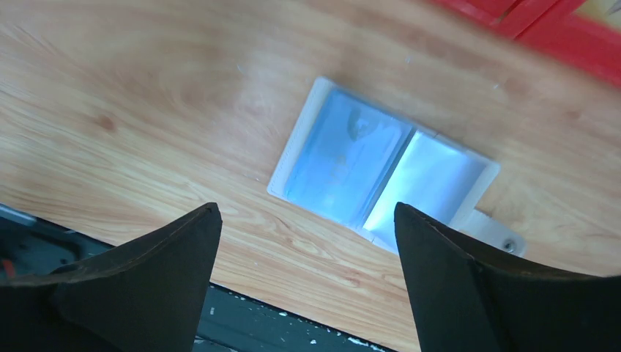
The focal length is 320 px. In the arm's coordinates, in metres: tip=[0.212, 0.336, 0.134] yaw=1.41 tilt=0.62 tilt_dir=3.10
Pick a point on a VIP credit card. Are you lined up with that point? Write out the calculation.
VIP credit card: pixel (357, 139)
Spot straight below the gripper: (312, 162)
Offset right in the image ~ 0.034 m
Offset up in the image ~ 0.019 m
Image right, in the arm's axes = (cos(yaw), sin(yaw)) = (cos(1.41), sin(1.41)) = (0.160, 0.987)
Image up, in the arm's axes = (-sin(yaw), cos(yaw)) = (-0.987, 0.160)
Move = offset right * image right + offset up * image up = 0.034 * (0.160, 0.987) + 0.019 * (-0.987, 0.160) = (-0.013, 0.037) m
Goal = tip + move = (0.212, 0.336) + (-0.013, 0.037) = (0.199, 0.373) m
Length of the move = sqrt((-0.013)**2 + 0.037**2) = 0.039 m
Lined up (within 0.02 m)? 0.039 >= 0.02, so no
